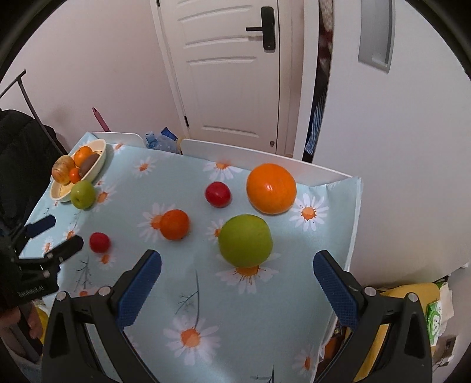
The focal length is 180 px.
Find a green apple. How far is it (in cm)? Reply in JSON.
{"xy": [244, 239], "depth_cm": 15.5}
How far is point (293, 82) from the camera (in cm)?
81.0
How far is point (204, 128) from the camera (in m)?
1.375
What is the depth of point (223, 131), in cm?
132.8
